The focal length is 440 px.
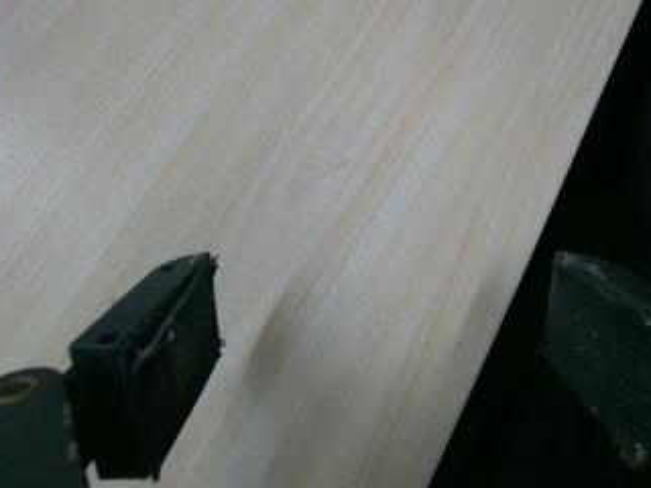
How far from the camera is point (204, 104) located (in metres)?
0.147

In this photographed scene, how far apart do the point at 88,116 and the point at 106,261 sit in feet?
0.178

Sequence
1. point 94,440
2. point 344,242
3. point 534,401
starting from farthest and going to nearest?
1. point 344,242
2. point 534,401
3. point 94,440

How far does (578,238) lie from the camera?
0.113 metres

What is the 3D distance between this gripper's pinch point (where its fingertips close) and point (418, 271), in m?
0.010

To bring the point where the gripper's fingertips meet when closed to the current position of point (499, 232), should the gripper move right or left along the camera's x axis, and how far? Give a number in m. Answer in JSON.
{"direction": "right", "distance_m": 0.031}

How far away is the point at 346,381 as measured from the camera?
11.1 cm

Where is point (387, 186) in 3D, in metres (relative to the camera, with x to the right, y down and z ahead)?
(0.018, -0.017, 0.126)

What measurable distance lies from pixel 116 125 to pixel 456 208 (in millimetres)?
113

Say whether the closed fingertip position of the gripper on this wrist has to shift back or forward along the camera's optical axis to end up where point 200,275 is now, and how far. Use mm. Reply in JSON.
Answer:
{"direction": "back", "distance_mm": 27}

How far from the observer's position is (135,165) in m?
0.143

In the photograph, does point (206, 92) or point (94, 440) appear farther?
point (206, 92)

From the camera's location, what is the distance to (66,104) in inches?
6.15

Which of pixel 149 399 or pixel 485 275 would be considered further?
pixel 485 275

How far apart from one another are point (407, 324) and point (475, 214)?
36 millimetres

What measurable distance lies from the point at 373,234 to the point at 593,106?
0.075m

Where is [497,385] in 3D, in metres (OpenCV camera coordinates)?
(0.042, 0.034, 0.104)

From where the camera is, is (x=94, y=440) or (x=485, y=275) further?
(x=485, y=275)

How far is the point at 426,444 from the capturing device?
10.3 centimetres

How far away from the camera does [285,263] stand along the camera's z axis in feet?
0.406

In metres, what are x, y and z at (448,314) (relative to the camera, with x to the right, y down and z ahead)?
(0.032, 0.018, 0.112)

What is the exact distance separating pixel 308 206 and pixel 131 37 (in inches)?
3.82

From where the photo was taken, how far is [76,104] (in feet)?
0.511

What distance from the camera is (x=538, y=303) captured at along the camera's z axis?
109mm

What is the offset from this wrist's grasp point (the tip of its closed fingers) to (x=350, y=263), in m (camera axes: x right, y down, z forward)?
(-0.008, -0.002, 0.008)

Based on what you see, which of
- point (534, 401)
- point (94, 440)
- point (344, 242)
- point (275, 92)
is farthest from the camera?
point (275, 92)

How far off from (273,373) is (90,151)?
0.096m
